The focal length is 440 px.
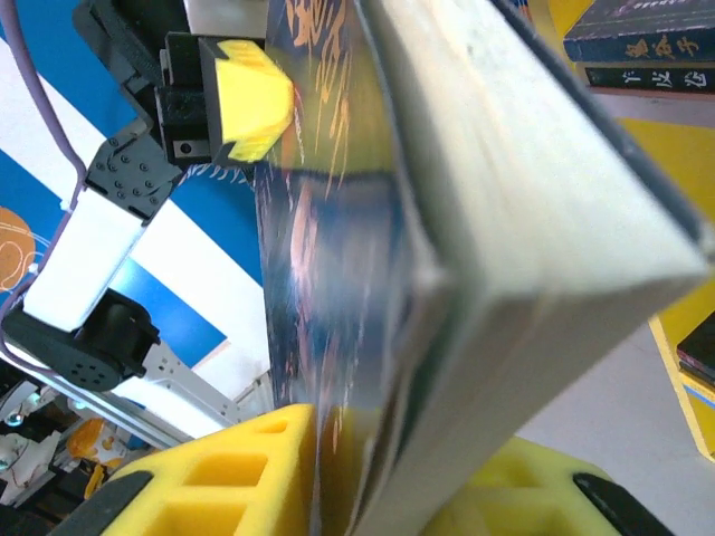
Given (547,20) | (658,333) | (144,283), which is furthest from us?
(144,283)

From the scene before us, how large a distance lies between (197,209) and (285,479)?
77.9cm

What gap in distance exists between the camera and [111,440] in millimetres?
1005

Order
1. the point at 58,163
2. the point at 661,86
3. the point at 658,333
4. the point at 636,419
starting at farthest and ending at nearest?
the point at 58,163 → the point at 636,419 → the point at 658,333 → the point at 661,86

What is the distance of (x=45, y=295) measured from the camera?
408 millimetres

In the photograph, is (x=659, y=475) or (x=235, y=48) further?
(x=659, y=475)

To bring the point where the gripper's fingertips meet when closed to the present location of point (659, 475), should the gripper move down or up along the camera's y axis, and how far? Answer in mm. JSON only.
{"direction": "down", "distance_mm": 170}

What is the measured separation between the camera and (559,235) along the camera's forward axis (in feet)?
0.137

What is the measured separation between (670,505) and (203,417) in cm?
50.3

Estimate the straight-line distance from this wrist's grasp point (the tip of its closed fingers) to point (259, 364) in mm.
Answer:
895

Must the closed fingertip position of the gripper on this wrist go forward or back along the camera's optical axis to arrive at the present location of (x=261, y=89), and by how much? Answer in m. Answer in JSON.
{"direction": "forward", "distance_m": 0.085}

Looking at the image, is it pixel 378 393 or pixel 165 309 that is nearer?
pixel 378 393

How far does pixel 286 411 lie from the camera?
0.279 feet

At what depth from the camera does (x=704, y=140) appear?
250mm

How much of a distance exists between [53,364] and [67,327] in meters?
0.047

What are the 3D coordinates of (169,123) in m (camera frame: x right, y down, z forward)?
(-0.098, -0.076, 0.230)

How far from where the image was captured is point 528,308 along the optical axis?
0.130 feet

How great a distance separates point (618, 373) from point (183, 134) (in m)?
0.532

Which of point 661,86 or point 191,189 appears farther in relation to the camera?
point 191,189

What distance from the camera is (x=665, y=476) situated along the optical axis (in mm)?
425

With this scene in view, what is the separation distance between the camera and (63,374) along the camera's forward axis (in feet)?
1.485

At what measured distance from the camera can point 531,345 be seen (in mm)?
42

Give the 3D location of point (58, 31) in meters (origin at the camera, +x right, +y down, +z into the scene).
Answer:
(-0.426, -0.340, 0.625)

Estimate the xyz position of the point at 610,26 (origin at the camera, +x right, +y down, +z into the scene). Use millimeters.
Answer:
(104, -99, 178)

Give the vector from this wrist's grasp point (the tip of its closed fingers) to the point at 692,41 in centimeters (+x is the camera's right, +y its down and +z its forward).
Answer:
(11.4, -11.1, 5.5)

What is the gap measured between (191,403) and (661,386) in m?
0.540

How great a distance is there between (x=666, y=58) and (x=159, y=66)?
0.277m
